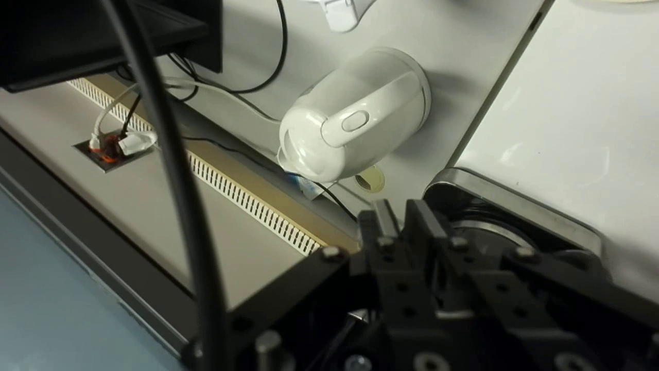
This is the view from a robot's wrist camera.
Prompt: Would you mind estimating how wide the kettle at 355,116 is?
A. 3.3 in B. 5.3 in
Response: B

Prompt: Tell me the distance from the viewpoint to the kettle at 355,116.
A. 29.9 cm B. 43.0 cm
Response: B

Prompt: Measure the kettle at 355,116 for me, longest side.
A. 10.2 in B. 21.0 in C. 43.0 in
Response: A

